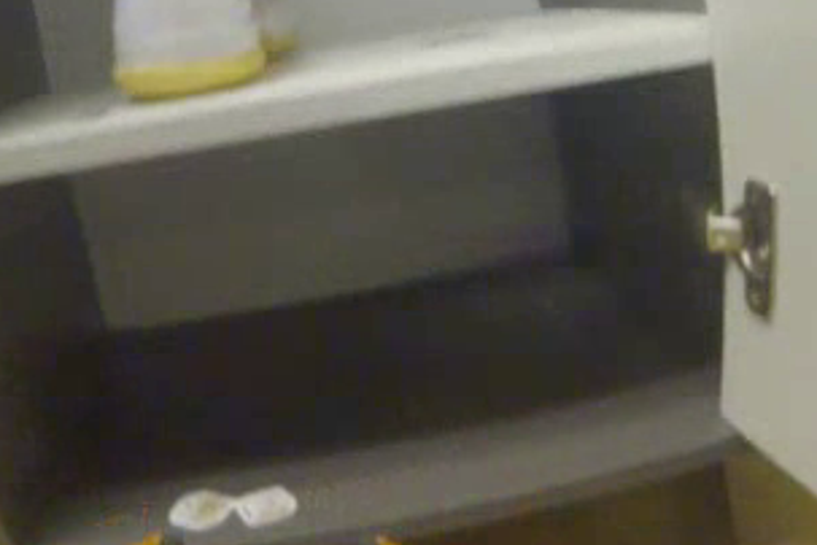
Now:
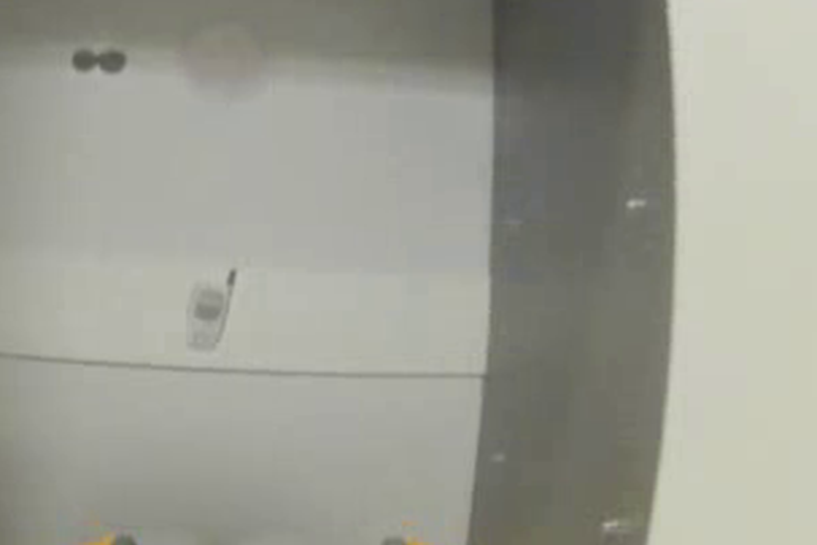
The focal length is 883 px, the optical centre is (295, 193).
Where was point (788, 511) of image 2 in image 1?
out of view
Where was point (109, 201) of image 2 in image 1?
out of view
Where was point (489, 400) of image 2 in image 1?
out of view
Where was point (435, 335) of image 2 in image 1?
out of view
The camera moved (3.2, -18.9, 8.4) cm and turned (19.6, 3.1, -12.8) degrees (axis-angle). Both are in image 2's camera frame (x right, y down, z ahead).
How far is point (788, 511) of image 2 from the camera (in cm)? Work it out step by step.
Match in image 1: out of view, so can't triangulate
Estimated depth ≈ 20.8 cm
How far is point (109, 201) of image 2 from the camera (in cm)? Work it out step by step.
Match in image 1: out of view, so can't triangulate
Estimated depth ≈ 54.2 cm
